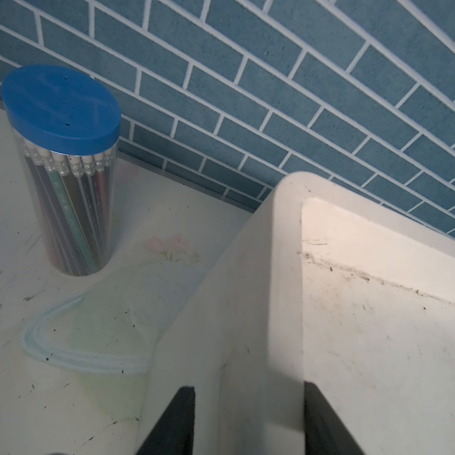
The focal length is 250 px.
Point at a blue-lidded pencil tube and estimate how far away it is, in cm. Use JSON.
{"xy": [63, 112], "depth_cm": 17.2}
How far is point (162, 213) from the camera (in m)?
0.41
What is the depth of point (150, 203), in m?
0.41
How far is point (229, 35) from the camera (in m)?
0.31
